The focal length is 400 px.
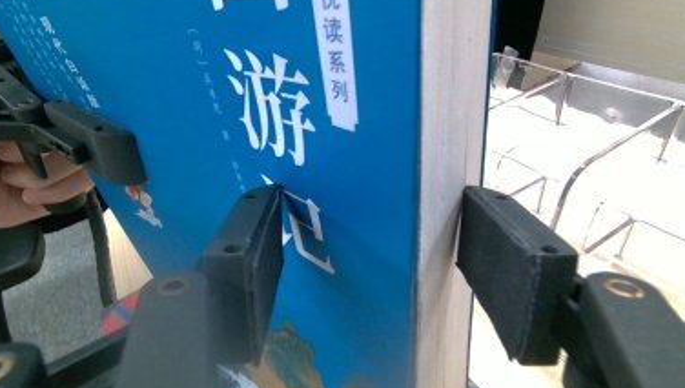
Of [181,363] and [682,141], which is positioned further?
[682,141]

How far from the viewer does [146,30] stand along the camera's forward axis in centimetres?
9.4

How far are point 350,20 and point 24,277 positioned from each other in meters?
0.434

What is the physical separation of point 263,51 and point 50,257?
1.889m

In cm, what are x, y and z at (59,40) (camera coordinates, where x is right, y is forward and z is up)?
(-10.6, 14.5, 5.7)

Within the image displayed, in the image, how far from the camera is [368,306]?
94 millimetres

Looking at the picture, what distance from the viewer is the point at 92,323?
1.257 meters

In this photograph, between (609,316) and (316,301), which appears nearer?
(609,316)

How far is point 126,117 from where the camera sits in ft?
0.470

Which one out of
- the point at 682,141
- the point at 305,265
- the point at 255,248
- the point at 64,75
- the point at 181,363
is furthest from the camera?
the point at 682,141

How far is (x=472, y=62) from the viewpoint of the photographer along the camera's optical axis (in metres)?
0.077

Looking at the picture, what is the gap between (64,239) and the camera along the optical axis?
5.327 ft

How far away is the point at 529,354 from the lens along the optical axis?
2.92 inches

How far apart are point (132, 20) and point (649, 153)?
15.04 inches

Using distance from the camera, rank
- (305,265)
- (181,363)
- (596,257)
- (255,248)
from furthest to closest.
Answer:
1. (596,257)
2. (305,265)
3. (255,248)
4. (181,363)

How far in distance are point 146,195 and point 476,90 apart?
149 millimetres

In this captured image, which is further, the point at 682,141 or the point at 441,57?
the point at 682,141

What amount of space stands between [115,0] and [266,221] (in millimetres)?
69

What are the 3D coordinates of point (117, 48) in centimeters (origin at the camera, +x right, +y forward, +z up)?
(-7.1, 12.2, 4.6)

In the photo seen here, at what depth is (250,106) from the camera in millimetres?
86

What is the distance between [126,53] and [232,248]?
0.080 metres

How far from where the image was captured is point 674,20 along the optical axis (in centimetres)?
125.4

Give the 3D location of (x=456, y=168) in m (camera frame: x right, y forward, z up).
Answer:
(0.024, 0.083, 0.005)
